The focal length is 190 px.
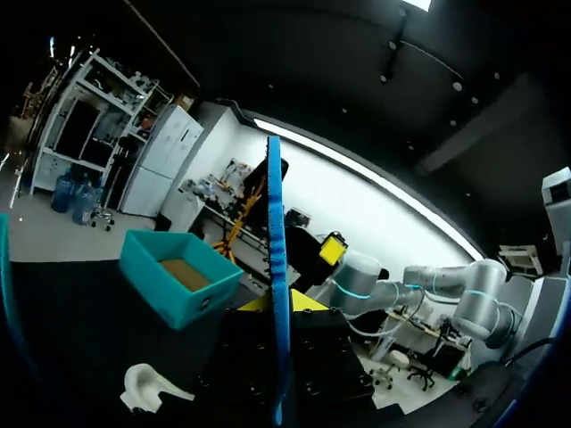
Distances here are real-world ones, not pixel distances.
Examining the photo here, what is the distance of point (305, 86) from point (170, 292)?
131.95 inches

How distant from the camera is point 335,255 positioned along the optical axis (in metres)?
0.220

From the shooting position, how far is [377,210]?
9.874 feet

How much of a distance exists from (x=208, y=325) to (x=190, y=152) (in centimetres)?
327.6

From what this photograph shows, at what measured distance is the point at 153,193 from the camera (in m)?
2.594

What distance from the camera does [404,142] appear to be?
2526mm

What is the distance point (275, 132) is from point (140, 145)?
7.688 ft

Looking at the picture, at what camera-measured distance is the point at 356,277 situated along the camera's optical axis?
1.318 feet

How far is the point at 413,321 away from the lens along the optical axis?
2.347 m

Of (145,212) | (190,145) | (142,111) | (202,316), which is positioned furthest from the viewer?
(190,145)

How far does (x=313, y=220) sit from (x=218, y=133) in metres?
2.404

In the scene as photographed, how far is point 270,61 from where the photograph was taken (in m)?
2.273

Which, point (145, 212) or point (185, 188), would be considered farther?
point (185, 188)

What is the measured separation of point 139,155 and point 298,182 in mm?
2681

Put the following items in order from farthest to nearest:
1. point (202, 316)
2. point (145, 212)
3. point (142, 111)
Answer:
point (145, 212) → point (142, 111) → point (202, 316)

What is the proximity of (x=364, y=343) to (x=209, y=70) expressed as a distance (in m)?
5.833

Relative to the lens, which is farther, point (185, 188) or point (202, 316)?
point (185, 188)

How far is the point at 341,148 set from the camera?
2854 millimetres

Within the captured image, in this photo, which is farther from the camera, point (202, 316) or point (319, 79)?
point (319, 79)

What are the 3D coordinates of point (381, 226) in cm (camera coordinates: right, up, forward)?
(169.1, -14.2, 296.7)

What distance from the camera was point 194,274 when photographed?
2.341 ft

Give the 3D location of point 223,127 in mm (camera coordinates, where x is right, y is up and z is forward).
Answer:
(-1165, 1770, 3204)

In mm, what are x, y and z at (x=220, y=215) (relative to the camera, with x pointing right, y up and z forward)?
(-1028, 56, 2960)
